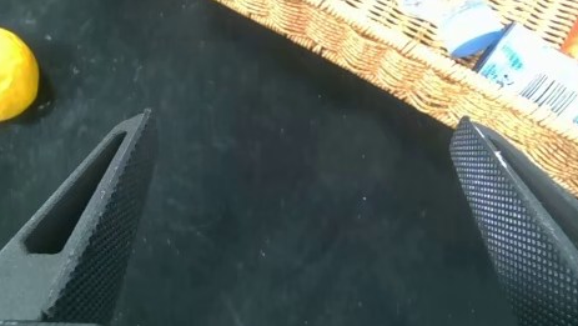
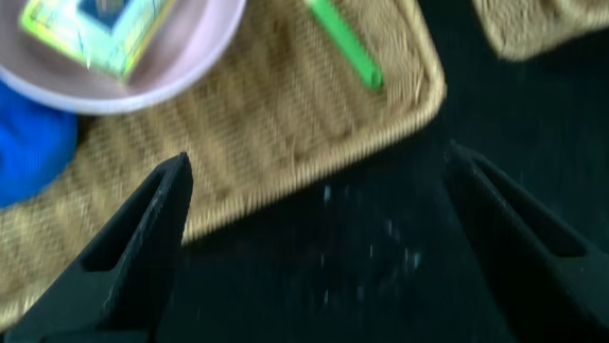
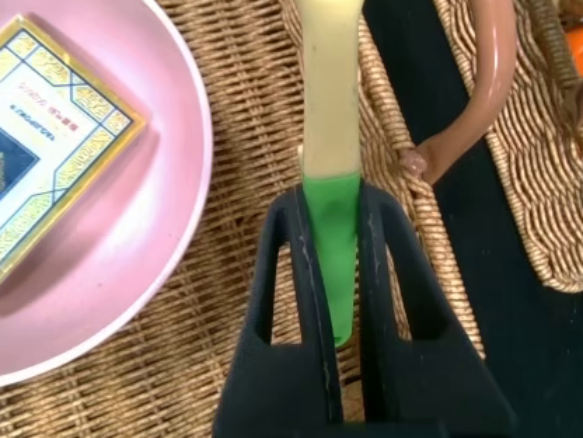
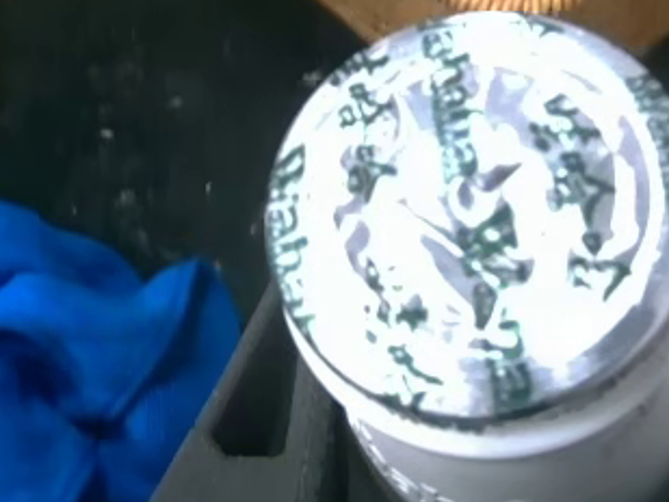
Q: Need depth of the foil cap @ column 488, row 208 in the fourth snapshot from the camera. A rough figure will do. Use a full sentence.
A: The foil cap @ column 488, row 208 in the fourth snapshot appears at a camera distance of 63 millimetres.
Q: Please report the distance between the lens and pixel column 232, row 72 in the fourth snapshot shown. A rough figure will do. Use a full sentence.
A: As far as I can tell, pixel column 232, row 72 in the fourth snapshot shown is 282 millimetres from the camera.
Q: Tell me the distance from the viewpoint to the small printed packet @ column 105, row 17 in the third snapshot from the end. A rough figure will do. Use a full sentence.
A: From where the picture was taken, the small printed packet @ column 105, row 17 in the third snapshot from the end is about 194 millimetres away.
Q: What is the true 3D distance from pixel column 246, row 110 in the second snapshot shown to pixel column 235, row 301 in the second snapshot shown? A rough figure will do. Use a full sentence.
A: A straight line from pixel column 246, row 110 in the second snapshot shown to pixel column 235, row 301 in the second snapshot shown would be 143 millimetres long.
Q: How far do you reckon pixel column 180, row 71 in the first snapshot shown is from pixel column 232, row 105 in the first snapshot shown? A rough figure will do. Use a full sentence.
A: The straight-line distance between pixel column 180, row 71 in the first snapshot shown and pixel column 232, row 105 in the first snapshot shown is 50 millimetres.
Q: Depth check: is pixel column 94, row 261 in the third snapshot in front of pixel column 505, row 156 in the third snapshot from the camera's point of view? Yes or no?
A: Yes.
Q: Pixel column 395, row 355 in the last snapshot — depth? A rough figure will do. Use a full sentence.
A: The distance between the camera and pixel column 395, row 355 in the last snapshot comes out to 62 millimetres.
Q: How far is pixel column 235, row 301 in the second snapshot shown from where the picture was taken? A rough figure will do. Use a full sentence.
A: Pixel column 235, row 301 in the second snapshot shown sits 257 millimetres from the camera.
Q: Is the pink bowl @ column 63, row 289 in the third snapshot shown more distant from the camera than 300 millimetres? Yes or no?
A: No.
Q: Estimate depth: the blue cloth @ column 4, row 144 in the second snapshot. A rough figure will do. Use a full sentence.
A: The blue cloth @ column 4, row 144 in the second snapshot is at a depth of 163 millimetres.
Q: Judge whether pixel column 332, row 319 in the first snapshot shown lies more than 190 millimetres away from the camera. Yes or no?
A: Yes.
